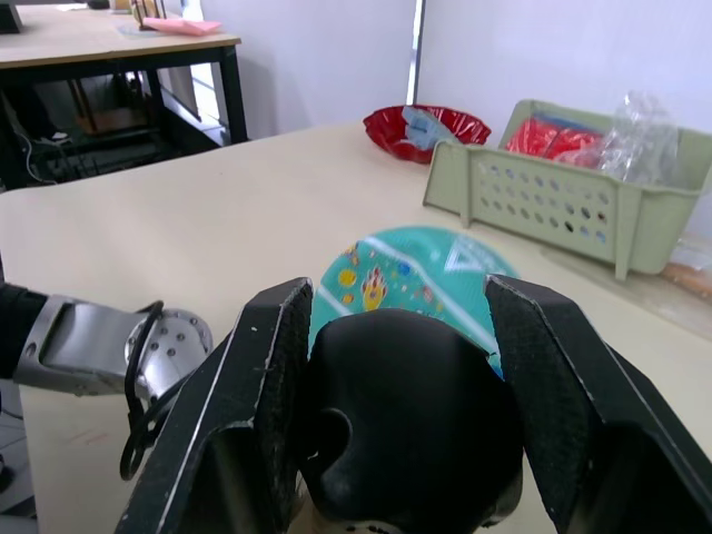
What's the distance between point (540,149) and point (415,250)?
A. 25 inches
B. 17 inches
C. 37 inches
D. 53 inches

B. 17 inches

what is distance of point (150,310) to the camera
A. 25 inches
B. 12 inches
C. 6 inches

B. 12 inches

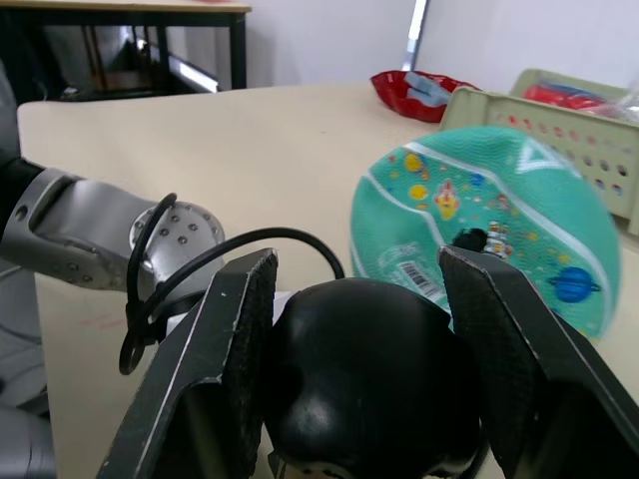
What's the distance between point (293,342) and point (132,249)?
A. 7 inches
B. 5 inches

A. 7 inches

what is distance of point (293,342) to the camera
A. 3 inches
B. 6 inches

A. 3 inches

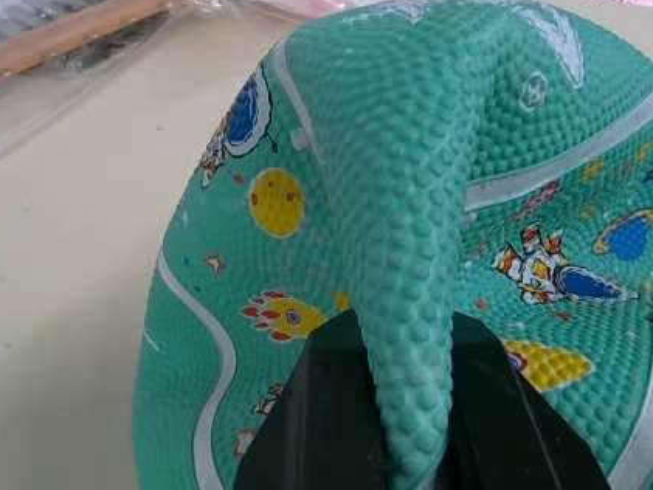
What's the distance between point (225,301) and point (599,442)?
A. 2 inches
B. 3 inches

B. 3 inches

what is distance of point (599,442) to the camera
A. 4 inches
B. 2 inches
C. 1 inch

A. 4 inches

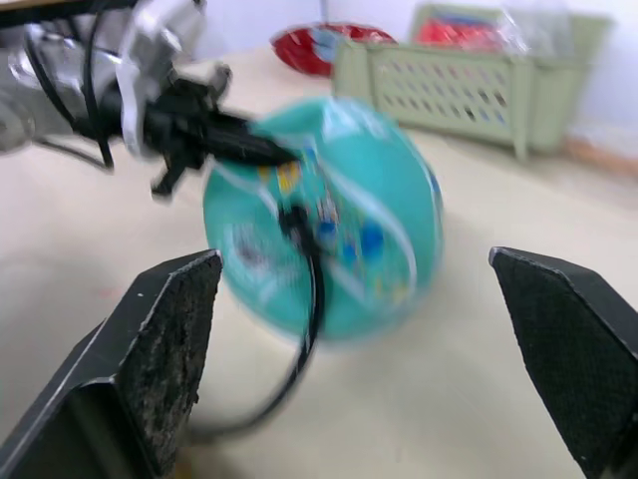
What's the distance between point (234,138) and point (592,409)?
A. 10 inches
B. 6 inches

A. 10 inches

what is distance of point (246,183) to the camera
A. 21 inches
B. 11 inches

B. 11 inches

